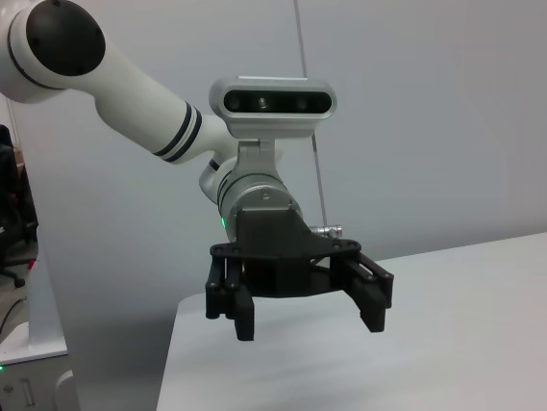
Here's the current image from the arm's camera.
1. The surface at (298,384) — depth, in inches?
Close to 23.0 inches.
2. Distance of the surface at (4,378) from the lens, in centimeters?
Roughly 204.5 centimeters from the viewpoint.
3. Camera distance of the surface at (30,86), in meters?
Somewhere near 0.474 meters.
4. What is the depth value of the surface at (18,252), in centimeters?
Depth: 398.1 centimeters.
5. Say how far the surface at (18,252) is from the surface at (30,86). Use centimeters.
Close to 384.7 centimeters.
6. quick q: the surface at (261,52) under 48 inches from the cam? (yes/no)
Yes
